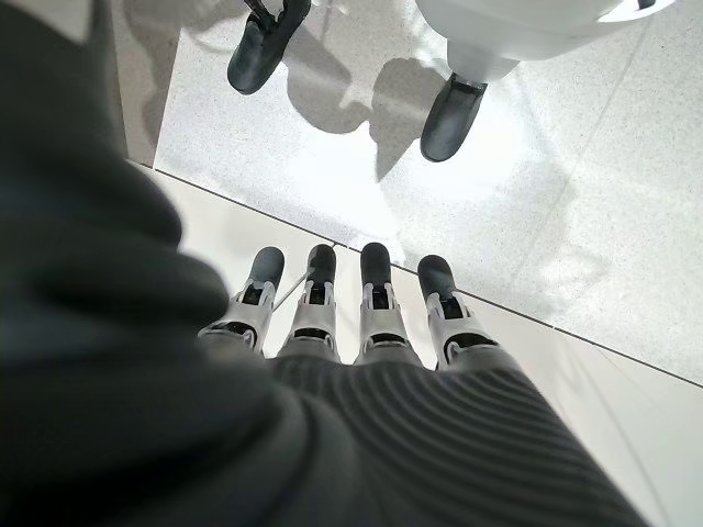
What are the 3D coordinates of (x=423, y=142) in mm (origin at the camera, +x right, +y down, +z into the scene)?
(147, -183, 484)

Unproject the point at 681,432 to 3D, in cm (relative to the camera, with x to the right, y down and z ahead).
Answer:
(44.0, 20.4, 38.7)

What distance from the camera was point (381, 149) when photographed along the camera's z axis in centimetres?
51.6

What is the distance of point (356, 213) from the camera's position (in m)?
0.55

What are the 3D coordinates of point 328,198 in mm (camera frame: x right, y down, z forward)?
(9, -115, 552)

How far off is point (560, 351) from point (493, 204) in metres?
0.23

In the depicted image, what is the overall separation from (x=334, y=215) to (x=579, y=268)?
0.38 m

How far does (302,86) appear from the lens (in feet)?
1.72

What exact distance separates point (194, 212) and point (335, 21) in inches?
13.96

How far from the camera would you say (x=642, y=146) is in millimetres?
439

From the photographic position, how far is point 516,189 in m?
0.49

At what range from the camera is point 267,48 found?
19.21 inches

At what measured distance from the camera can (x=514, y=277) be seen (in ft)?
1.70

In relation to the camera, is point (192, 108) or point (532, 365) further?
point (192, 108)

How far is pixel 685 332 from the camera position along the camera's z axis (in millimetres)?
475

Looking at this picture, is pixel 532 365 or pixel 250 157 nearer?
pixel 532 365

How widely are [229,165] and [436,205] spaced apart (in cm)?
36.1

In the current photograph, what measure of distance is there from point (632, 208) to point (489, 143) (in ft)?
0.71

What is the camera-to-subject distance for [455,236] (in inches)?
20.61

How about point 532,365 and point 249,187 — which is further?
point 249,187

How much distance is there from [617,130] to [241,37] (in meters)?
0.57
